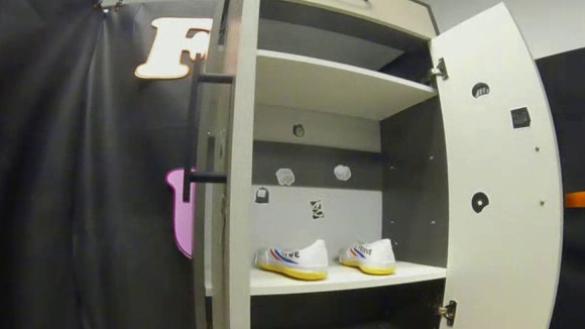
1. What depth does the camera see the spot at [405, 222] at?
74.3 cm.
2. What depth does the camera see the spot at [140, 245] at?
79.8 cm.
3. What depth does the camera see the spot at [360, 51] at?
80.6 cm.
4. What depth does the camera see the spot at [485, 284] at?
47.2 cm.
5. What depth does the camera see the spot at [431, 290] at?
60.2 cm.
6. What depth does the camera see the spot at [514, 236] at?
43.9 cm.
